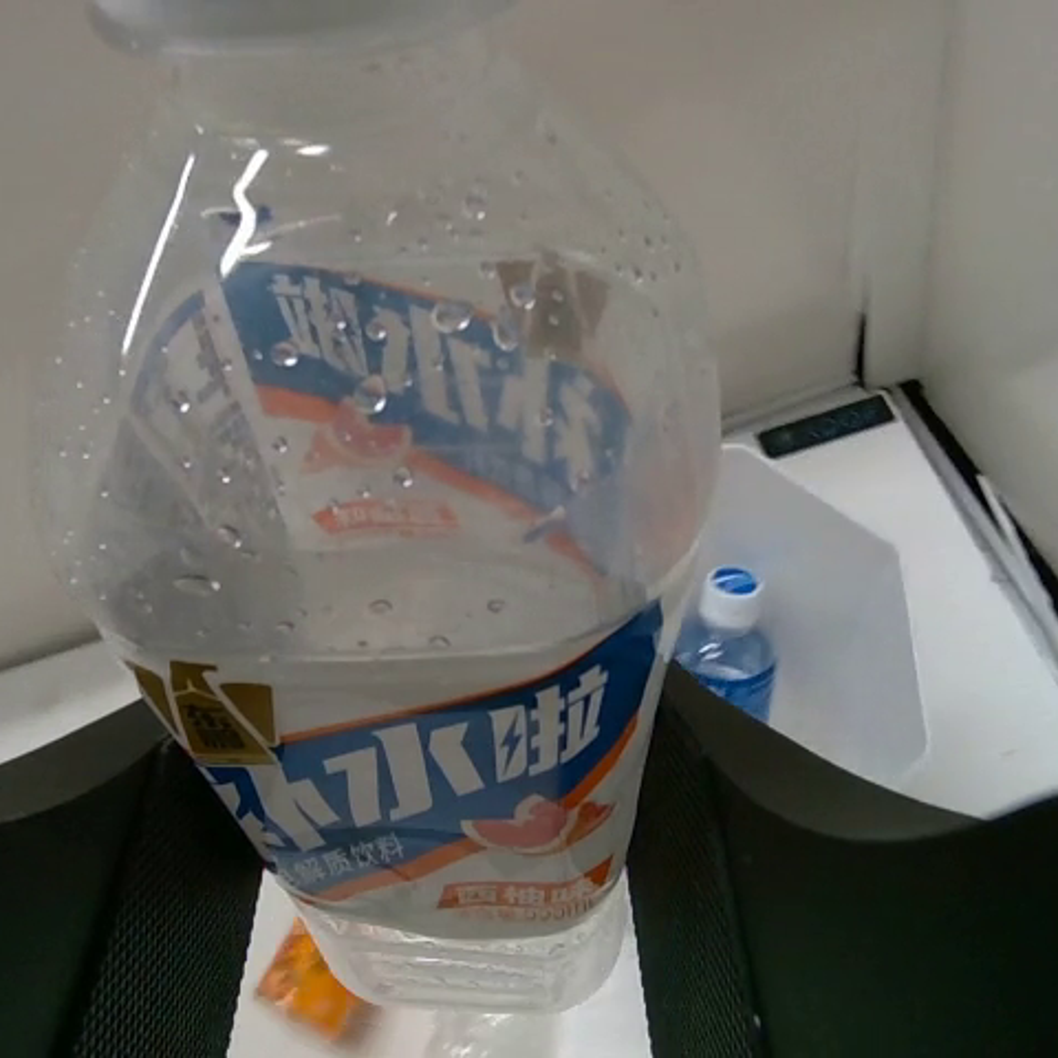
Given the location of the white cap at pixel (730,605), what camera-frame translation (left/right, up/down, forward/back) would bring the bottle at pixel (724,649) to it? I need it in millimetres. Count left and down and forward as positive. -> [-1, -26, -11]
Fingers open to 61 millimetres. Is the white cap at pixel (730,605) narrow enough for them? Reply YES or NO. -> YES
